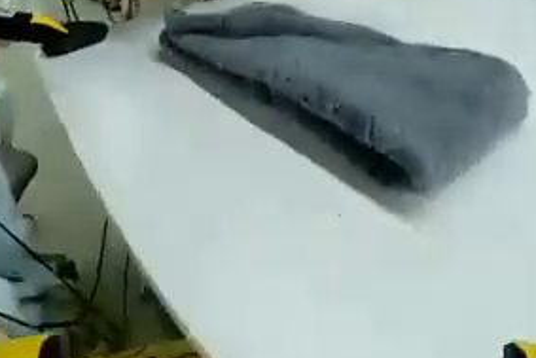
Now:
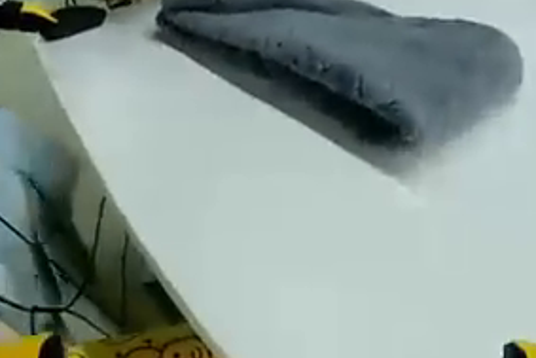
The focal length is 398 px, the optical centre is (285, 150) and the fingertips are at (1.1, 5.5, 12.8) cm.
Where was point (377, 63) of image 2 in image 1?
[385, 99]
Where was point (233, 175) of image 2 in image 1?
[241, 213]
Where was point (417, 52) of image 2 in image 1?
[425, 89]
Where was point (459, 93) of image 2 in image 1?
[466, 133]
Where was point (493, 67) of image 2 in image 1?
[500, 103]
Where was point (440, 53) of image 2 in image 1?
[447, 90]
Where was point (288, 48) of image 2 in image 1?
[298, 84]
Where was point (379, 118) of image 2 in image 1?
[390, 162]
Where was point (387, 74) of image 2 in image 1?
[397, 116]
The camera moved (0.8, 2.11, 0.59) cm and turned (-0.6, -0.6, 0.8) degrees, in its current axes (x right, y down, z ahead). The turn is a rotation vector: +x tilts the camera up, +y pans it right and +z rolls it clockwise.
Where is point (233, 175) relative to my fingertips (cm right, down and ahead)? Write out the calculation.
In image 1: (241, 213)
Lens distortion: small
With the camera's turn undone = (241, 213) rotated by (0.6, 0.6, -0.8) degrees = (246, 209)
Disparity in y = 209 - 175 = 34 px
Pixels from centre = 209 - 150 = 59 px
Depth = (focal length × move down - pixels from centre × move ahead) / disparity = (398 × 2.11 - 59 × 0.59) / 34 = (839.78 - 34.81) / 34 = 804.97 / 34 = 23.7 cm
Right of the camera = (x - centre x) × depth / focal length = (233 - 285) × 23.7 / 398 = -3.1 cm
Down from the camera = (y - centre y) × depth / focal length = (175 - 150) × 23.7 / 398 = 1.5 cm
Offset = (right, down, depth) - fingertips = (-3.1, 1.5, 23.7) - (1.1, 5.5, 12.8) = (-4.2, -4.0, 10.9) cm
Between the fingers? no
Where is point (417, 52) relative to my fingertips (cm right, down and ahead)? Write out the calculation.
In image 1: (425, 89)
Lens distortion: too large to triangulate
Depth ≈ 29.5 cm
Right of the camera ≈ 10.4 cm
Down from the camera ≈ -7.8 cm
Offset = (right, down, depth) - fingertips = (10.4, -7.8, 29.5) - (1.1, 5.5, 12.8) = (9.3, -13.3, 16.7) cm
Between the fingers? no
